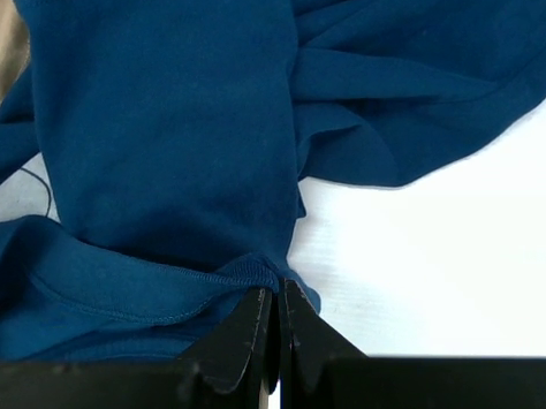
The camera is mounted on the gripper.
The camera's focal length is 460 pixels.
range to pixel 214,131 (cm):
19
pixel 539,119 to pixel 214,131 straight line (cm):
17
pixel 492,35 distance from viewpoint (cm):
22
pixel 165,176 distance to camera (cm):
19
distance between pixel 165,176 and pixel 492,35 (cm):
17
